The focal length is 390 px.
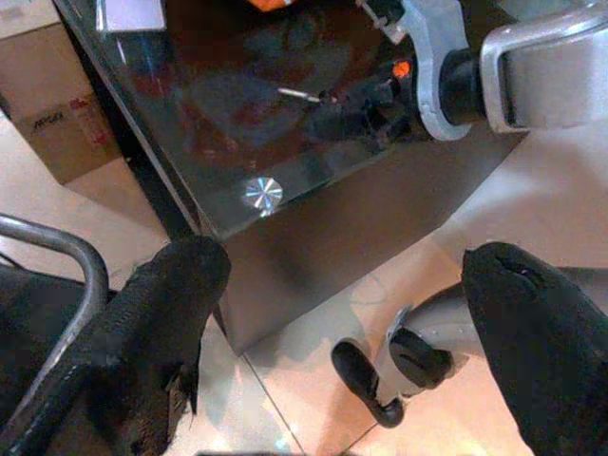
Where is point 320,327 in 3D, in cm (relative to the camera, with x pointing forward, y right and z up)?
(77.5, 2.6, -20.3)

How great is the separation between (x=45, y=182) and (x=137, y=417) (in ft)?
3.086

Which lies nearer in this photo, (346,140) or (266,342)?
(346,140)

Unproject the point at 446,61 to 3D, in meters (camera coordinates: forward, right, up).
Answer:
(0.246, 0.088, 0.105)

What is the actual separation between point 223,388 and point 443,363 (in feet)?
1.453

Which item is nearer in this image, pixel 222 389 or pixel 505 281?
pixel 505 281

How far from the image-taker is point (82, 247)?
0.385 m

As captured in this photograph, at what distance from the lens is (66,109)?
0.773 meters

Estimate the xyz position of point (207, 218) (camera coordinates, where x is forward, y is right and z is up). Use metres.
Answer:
(0.289, -0.075, 0.005)

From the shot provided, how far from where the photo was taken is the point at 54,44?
67.0 centimetres

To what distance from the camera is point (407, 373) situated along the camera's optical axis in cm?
46.9

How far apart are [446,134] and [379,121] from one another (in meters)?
0.054

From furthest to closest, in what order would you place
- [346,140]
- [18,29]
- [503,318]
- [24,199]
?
[24,199], [18,29], [346,140], [503,318]

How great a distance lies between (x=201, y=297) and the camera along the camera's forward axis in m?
0.085

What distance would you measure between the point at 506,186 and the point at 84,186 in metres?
0.892

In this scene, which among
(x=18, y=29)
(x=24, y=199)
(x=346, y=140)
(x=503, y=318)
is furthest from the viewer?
(x=24, y=199)

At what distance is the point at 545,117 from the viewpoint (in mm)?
213

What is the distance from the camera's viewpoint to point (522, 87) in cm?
21.4

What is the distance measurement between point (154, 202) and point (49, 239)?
0.462m

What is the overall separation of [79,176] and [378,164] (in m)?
0.776

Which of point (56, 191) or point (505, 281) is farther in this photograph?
point (56, 191)

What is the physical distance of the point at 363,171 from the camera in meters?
0.312

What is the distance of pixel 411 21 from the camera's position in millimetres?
236
